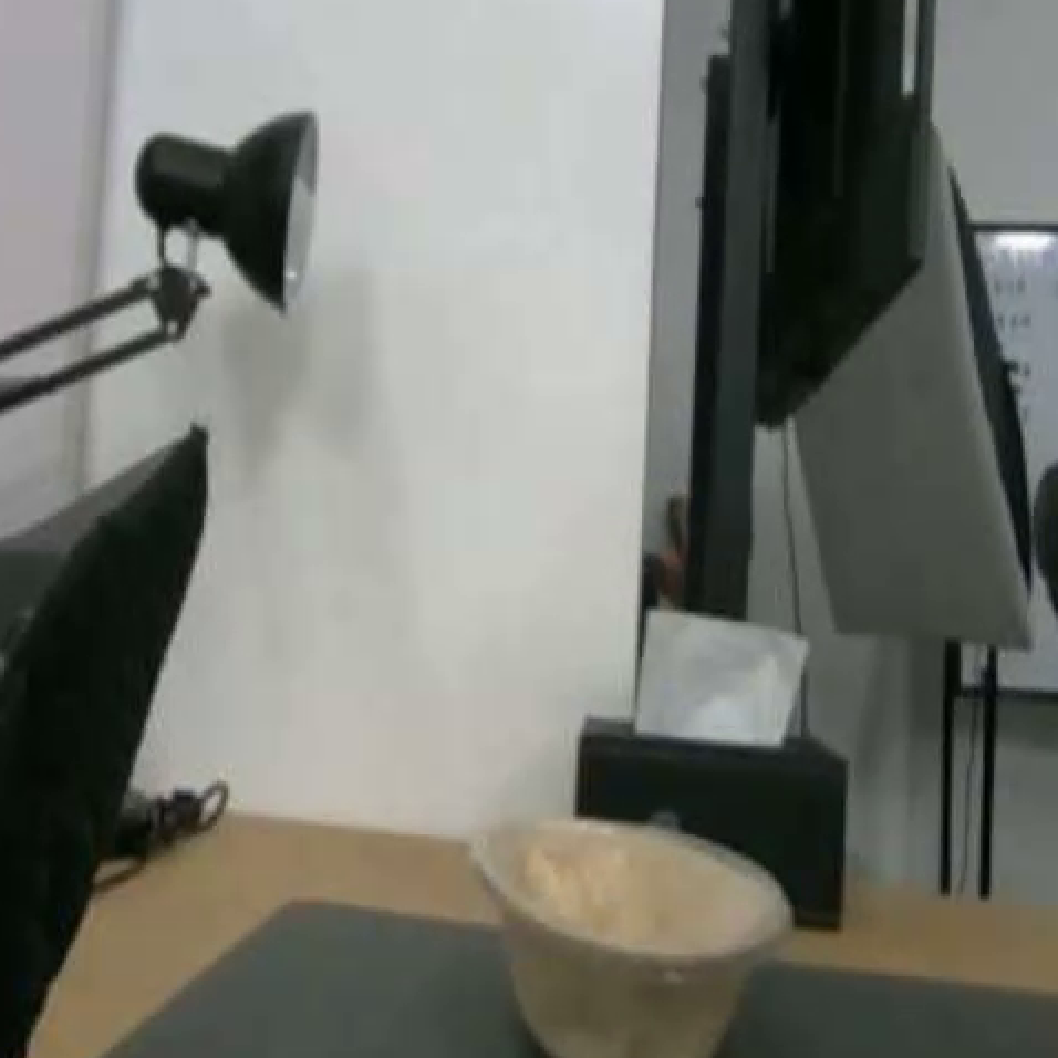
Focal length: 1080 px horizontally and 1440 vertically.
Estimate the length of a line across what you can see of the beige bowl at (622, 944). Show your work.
Physical size ≈ 14.3 cm
Edges: (474, 857), (734, 1010)
Apparent size = sqrt((734 - 474)^2 + (1010 - 857)^2) = 302 px
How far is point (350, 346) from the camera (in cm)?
100.9
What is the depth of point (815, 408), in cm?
213.7
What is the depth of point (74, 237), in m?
1.011
